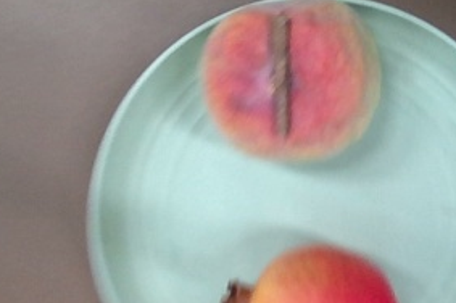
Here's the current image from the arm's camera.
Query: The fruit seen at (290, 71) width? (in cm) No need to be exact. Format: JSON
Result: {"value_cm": 7}
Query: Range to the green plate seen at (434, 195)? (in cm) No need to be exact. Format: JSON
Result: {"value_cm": 32}
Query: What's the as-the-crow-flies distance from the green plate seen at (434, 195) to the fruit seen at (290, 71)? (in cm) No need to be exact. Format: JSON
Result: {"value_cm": 12}
